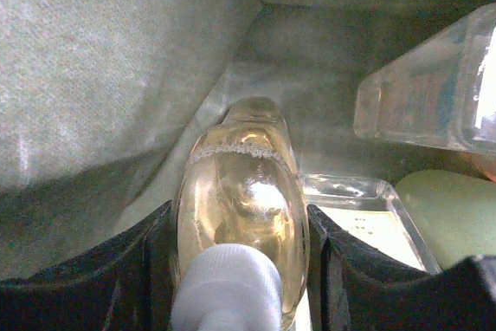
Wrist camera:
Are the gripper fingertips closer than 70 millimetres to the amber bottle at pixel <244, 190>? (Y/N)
Y

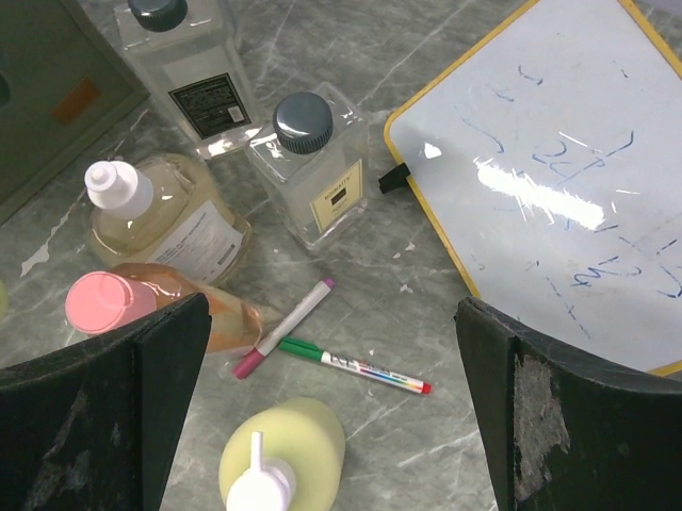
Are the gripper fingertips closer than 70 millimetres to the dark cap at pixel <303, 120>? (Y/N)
N

